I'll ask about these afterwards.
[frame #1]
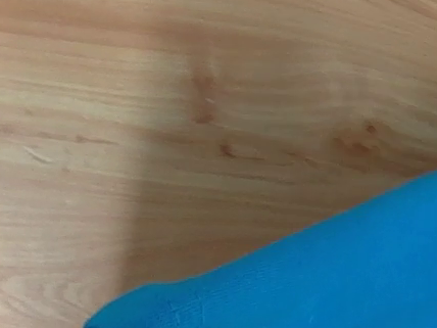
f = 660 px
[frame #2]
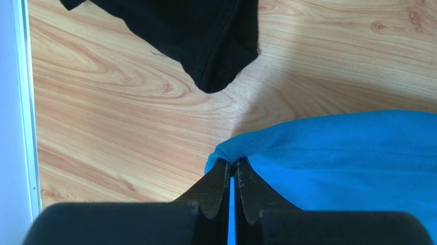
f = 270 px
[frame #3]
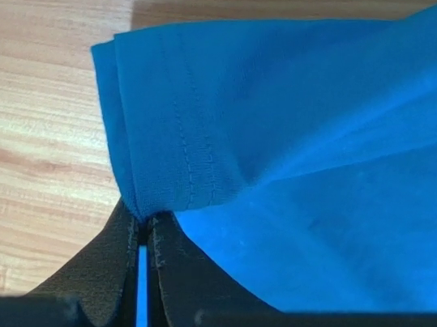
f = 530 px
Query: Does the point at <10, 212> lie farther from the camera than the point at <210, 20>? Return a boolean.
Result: True
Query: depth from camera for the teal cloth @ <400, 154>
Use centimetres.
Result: 22.0
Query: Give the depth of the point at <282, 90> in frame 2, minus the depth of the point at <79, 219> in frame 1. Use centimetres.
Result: -15.0
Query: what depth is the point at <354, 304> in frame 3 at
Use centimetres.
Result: 25.5
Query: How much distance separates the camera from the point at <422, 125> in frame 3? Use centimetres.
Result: 20.8
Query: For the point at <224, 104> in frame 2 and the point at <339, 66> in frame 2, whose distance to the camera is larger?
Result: point at <224, 104> in frame 2
